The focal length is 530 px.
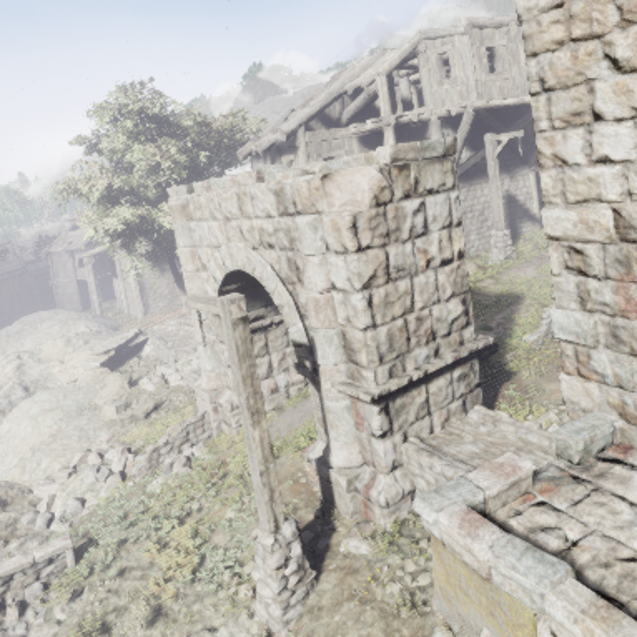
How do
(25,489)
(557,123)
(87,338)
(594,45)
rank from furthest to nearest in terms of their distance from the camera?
(87,338), (25,489), (557,123), (594,45)

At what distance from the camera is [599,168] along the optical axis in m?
4.69

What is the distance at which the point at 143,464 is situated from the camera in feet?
43.9

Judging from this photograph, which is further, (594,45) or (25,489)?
(25,489)

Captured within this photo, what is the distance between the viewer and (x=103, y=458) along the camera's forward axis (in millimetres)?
15155

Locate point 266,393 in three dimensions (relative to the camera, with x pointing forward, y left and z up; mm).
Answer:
(13947, 1325, -1812)

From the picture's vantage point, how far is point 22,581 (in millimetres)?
11132

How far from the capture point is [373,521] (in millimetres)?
9274

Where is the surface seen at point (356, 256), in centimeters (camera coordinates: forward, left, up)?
(814, -59, 100)

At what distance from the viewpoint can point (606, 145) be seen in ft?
15.0

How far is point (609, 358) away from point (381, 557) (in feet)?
16.3

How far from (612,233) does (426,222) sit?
4299 millimetres

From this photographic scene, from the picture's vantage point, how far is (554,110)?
484cm

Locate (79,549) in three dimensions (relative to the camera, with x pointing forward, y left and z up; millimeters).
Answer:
(12232, 5243, -4944)

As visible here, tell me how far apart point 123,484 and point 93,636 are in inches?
170

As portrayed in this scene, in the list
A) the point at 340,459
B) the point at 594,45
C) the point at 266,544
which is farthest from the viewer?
the point at 340,459

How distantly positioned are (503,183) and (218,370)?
15.2 meters

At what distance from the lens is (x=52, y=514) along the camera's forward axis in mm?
14080

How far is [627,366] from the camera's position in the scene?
202 inches

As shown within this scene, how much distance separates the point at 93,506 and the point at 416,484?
29.2 feet

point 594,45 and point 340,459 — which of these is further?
point 340,459

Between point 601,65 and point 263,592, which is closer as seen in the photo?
point 601,65

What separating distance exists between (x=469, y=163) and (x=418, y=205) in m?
13.4
